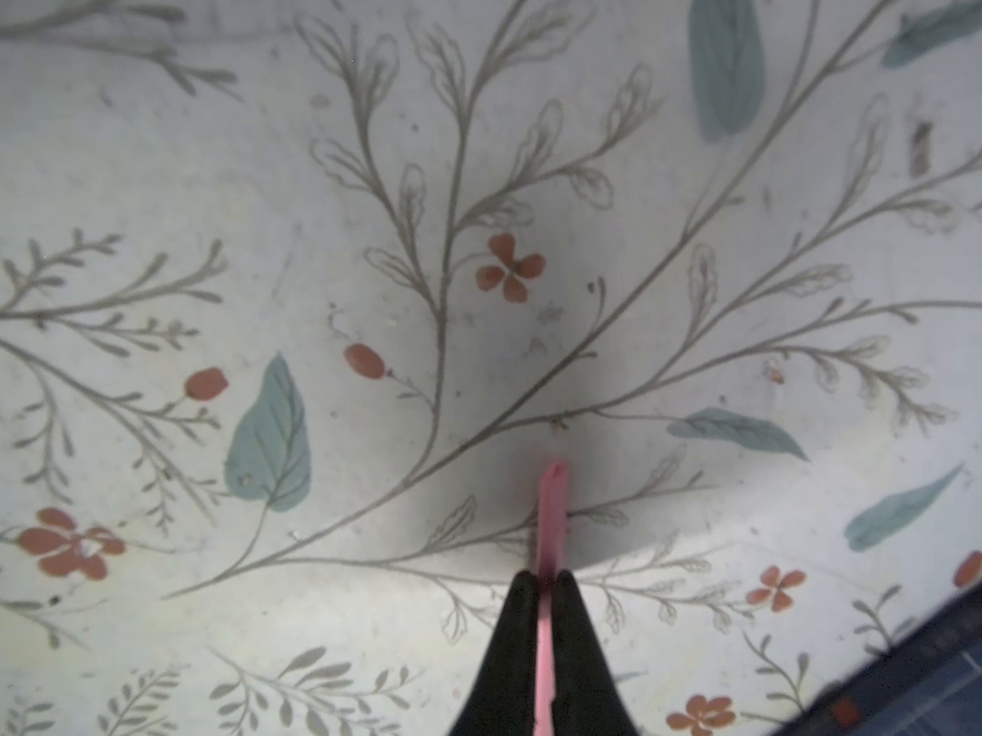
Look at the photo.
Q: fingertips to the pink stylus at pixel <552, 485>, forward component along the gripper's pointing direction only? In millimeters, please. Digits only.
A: 9
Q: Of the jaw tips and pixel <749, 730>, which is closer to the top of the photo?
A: The jaw tips.
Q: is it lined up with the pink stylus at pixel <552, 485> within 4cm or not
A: Yes.
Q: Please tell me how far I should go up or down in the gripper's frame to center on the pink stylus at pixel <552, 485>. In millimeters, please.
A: 23 up
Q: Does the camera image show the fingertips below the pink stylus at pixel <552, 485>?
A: Yes.
